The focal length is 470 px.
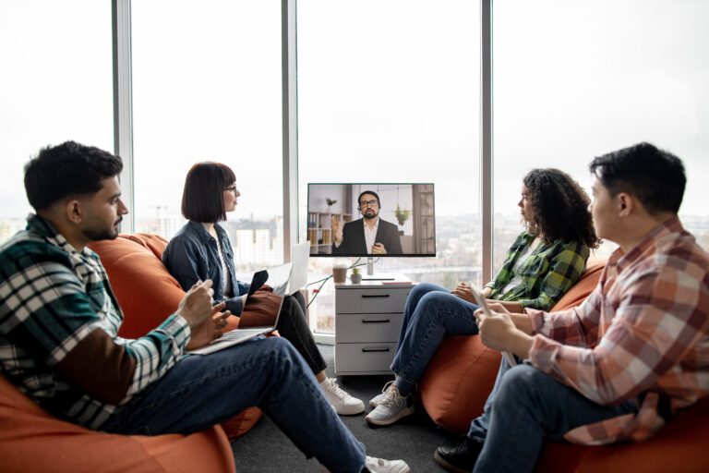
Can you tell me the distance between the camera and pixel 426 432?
2.06 meters

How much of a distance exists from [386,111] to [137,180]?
1.96 meters

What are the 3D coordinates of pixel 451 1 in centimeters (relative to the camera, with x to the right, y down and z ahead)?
(65, -157, 316)

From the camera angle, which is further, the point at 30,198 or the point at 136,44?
the point at 136,44

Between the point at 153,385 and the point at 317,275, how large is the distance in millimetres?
2205

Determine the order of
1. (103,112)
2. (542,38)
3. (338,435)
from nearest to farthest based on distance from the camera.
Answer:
(338,435)
(542,38)
(103,112)

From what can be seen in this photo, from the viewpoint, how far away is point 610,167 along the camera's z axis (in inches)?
47.5

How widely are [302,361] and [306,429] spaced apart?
183mm

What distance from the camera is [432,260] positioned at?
3297mm

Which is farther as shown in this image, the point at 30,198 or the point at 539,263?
the point at 539,263

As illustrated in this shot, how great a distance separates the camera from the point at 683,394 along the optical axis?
1.08 m

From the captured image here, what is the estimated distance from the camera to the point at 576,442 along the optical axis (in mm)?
1133

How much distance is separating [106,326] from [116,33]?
2992mm

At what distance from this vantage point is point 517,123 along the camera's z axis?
3002mm

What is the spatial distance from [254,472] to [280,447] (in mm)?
209

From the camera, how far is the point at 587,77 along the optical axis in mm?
2732

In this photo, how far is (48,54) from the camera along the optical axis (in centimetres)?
327

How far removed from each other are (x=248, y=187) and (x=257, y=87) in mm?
730

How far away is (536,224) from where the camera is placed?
2189 millimetres

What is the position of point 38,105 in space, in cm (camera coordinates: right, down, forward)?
(-216, -89, 323)

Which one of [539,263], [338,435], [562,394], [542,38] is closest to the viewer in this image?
[562,394]

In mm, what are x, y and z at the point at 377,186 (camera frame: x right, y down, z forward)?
(140, -310, 2916)
